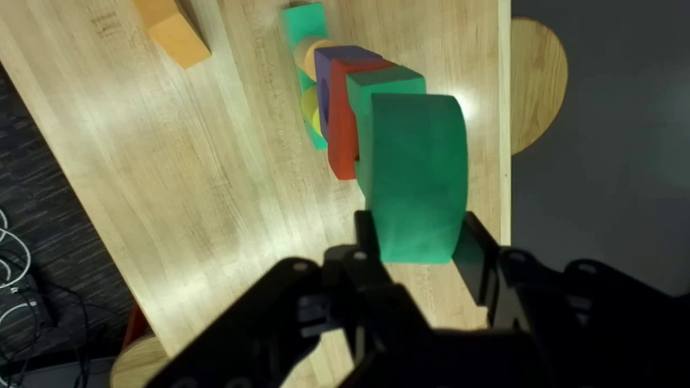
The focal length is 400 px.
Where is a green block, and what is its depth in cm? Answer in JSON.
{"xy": [418, 195], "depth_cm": 15.9}
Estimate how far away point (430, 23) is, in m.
0.522
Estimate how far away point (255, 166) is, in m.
0.541
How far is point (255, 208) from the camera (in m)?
0.566
